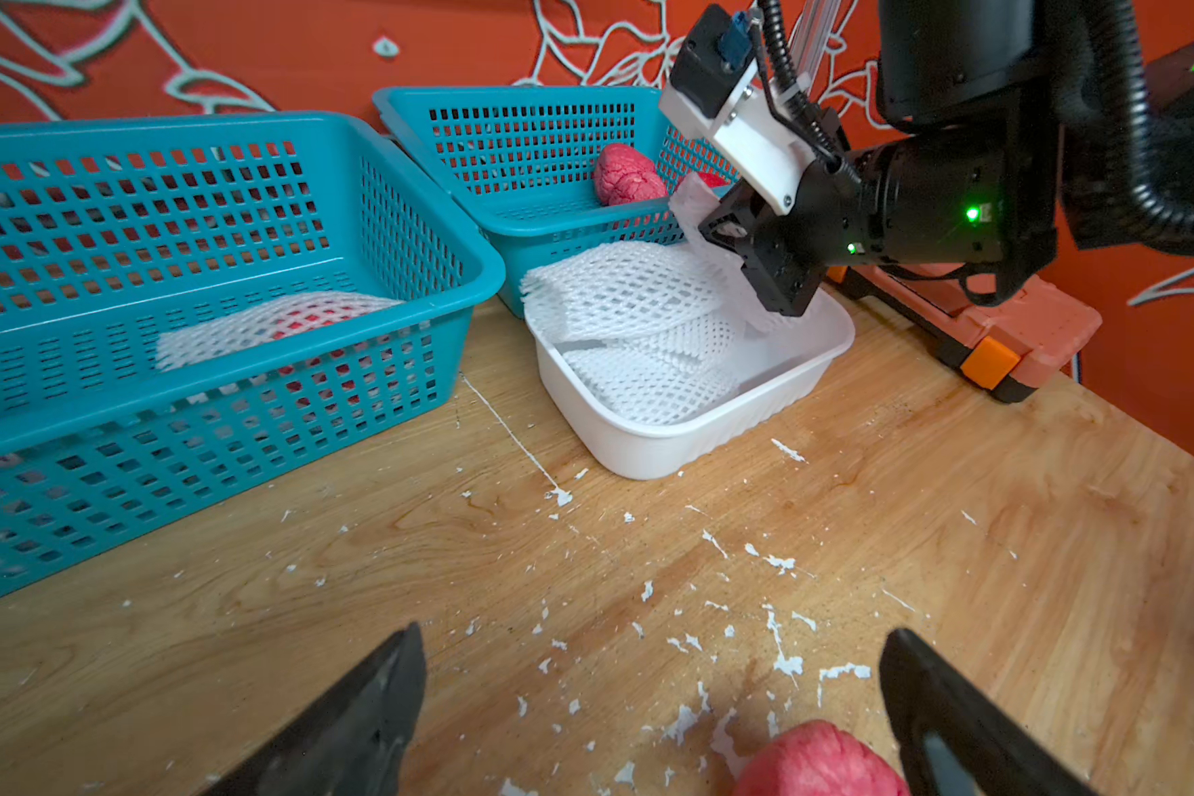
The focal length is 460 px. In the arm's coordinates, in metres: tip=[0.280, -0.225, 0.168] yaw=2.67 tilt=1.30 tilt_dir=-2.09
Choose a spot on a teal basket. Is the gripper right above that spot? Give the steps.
Teal basket: pixel (167, 222)
Where the gripper would land: (597, 793)
Offset right in the picture ≈ -0.337 m
Offset up in the picture ≈ 0.282 m
Picture right, in the arm's axes = (cos(yaw), sin(yaw)) = (cos(2.67), sin(2.67)) = (-0.891, 0.454)
Picture up, in the arm's axes = (-sin(yaw), cos(yaw)) = (-0.454, -0.891)
Move = offset right × picture right + offset up × picture up = -0.337 × (-0.891, 0.454) + 0.282 × (-0.454, -0.891) = (0.172, -0.404) m
Target = tip + move = (0.280, -0.225) + (0.172, -0.404) = (0.452, -0.629) m
Length of the move = √(0.172² + (-0.404)²) = 0.439 m
Lined up (within 0.02 m)? 0.439 ≥ 0.02, so no
